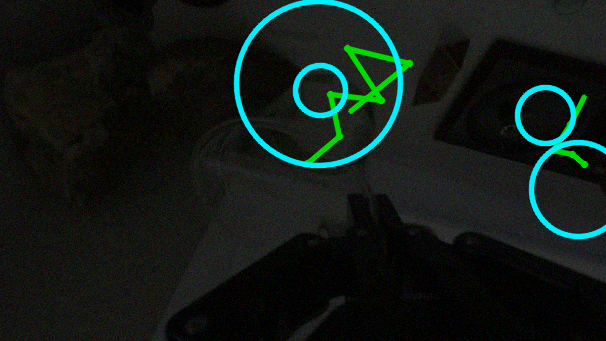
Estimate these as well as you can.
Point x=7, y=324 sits 0.31 m from the camera.
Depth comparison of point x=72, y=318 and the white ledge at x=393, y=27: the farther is point x=72, y=318.
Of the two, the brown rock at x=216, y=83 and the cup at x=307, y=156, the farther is the brown rock.
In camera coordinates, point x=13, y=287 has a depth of 0.32 m.
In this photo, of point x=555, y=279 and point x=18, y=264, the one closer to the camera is point x=555, y=279.
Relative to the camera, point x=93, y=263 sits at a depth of 0.34 m.
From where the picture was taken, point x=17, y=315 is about 0.32 m away.
